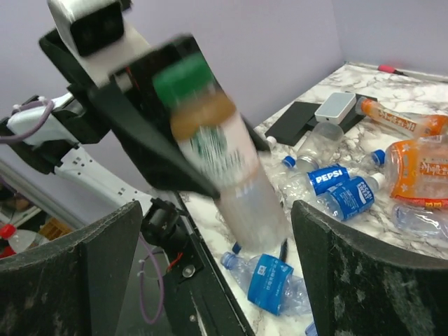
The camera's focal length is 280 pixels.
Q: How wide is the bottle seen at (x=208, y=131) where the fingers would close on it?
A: around 1.7 in
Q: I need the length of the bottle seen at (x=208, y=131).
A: around 6.4 in
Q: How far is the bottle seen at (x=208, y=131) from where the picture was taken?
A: around 7.2 in
